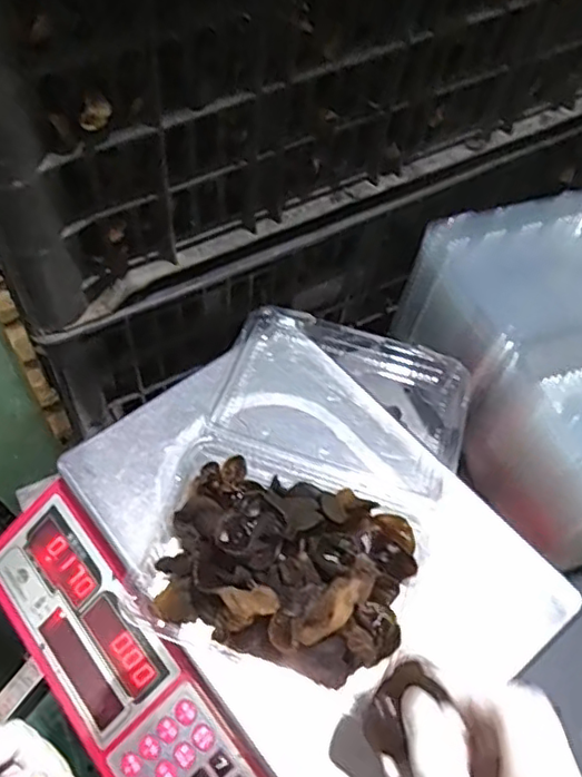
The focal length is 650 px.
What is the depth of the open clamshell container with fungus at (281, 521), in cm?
43.8
